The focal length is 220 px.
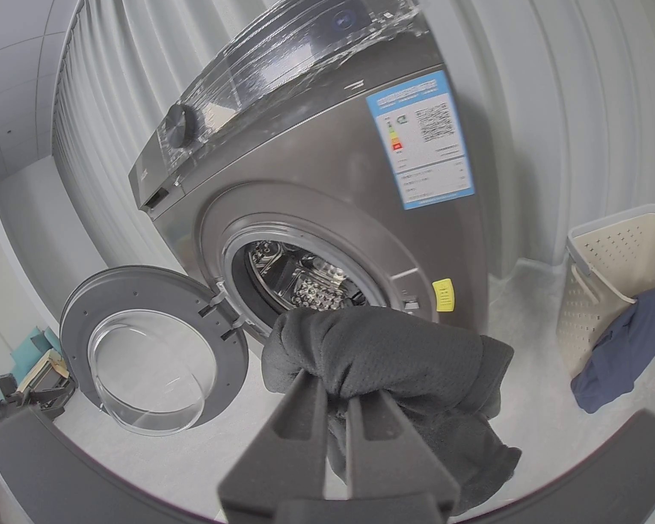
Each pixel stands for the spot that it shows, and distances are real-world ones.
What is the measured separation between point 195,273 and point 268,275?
0.755ft

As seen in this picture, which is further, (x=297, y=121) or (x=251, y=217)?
(x=251, y=217)

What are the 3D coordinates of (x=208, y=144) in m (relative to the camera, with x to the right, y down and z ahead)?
(-0.146, -0.140, 0.228)

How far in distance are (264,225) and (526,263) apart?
998 millimetres

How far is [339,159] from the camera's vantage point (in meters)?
0.197

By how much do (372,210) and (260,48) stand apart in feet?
0.646

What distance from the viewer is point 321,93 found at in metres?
0.160

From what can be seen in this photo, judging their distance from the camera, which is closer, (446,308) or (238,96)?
(238,96)

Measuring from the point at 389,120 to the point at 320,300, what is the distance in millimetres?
598

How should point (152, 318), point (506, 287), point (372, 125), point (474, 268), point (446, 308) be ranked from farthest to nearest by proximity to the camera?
point (506, 287) > point (152, 318) > point (446, 308) > point (474, 268) > point (372, 125)

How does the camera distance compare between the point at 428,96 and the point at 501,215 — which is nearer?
the point at 428,96

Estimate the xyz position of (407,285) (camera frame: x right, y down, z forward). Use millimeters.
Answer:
(100, 31, 270)

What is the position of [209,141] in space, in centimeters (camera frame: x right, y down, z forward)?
(-14.4, -14.1, 22.4)

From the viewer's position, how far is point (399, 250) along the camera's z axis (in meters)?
0.240

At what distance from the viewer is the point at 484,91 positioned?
41.1 cm

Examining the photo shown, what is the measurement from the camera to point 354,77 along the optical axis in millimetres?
144

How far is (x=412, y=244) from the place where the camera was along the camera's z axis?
0.226 meters

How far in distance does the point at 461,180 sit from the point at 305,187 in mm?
157

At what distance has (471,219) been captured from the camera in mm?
184

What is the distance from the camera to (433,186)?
180 mm

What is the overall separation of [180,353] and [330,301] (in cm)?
42.6

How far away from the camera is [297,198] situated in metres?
0.249

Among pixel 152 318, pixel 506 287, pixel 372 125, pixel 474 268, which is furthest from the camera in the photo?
pixel 506 287
